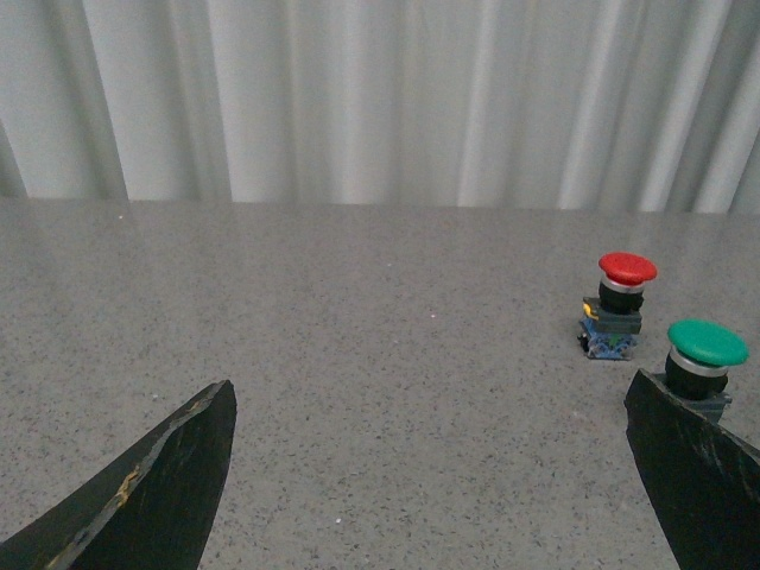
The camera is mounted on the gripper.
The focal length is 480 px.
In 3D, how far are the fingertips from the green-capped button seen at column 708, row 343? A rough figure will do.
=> 22 centimeters
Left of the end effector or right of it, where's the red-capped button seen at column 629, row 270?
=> right
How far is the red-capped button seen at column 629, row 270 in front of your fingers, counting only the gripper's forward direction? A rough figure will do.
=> 21 centimeters
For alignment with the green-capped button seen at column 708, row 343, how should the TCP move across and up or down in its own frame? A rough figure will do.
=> 17 centimeters to the right; 8 centimeters down
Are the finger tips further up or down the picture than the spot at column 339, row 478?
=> up
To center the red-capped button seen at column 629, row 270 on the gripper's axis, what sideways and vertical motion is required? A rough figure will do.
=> 16 centimeters to the right; 8 centimeters down
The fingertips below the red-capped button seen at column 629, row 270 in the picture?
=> yes
